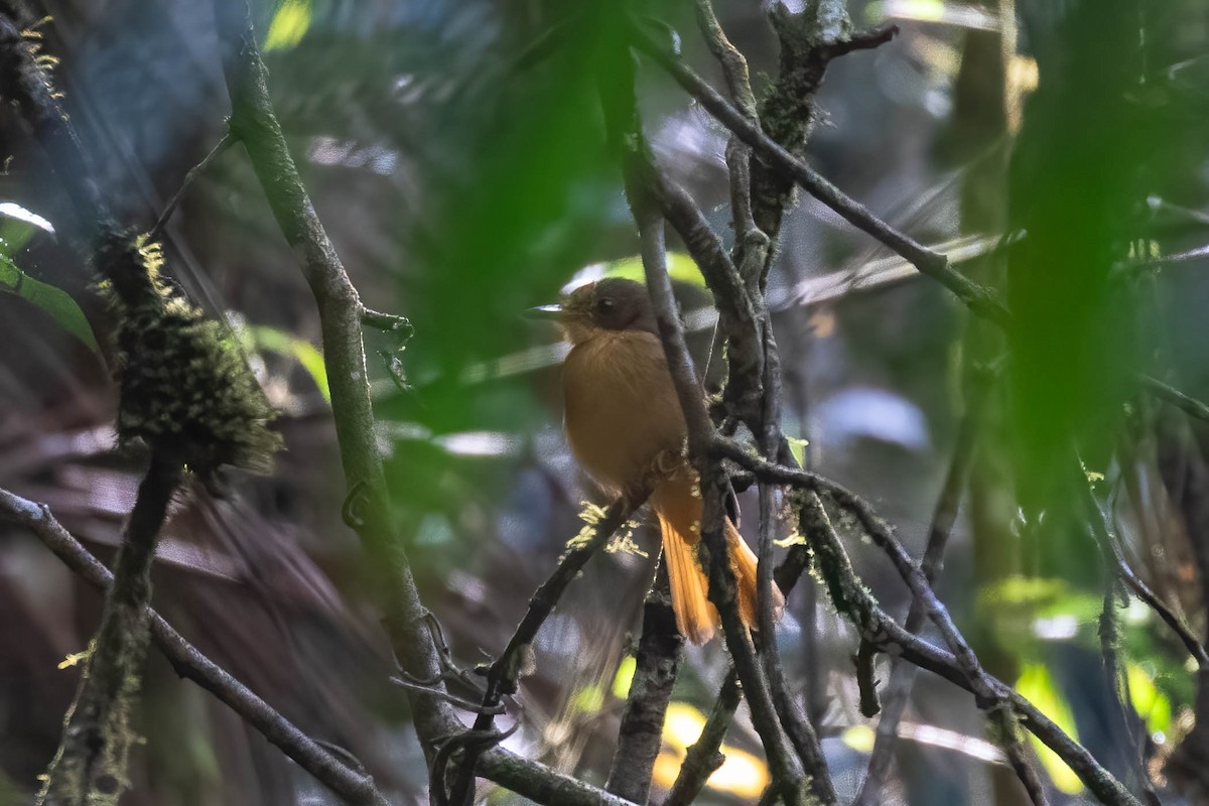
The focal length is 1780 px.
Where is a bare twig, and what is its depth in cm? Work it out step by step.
Pixel: (702, 465)
Endpoints: (612, 109), (787, 798)
Span in the image = sqrt((787 - 612)^2 + (798 - 109)^2) = 711 px
Real span ≈ 28.6 cm
Depth = focal length * real span / span in the image = 1780 * 28.6 / 711 = 71.6 cm
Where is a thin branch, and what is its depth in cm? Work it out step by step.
Pixel: (823, 188)
Endpoints: (631, 29), (1004, 322)
Span in the image = sqrt((1004 - 631)^2 + (322 - 29)^2) = 474 px
Real span ≈ 20.0 cm
Depth = focal length * real span / span in the image = 1780 * 20.0 / 474 = 75.1 cm
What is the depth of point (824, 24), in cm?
96.5
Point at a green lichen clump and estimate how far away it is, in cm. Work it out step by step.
Pixel: (180, 371)
Endpoints: (105, 238), (243, 467)
Span in the image = sqrt((243 - 105)^2 + (467 - 238)^2) = 267 px
Real span ≈ 9.8 cm
Depth = focal length * real span / span in the image = 1780 * 9.8 / 267 = 65.3 cm
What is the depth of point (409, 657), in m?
0.798
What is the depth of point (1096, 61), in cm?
46.0
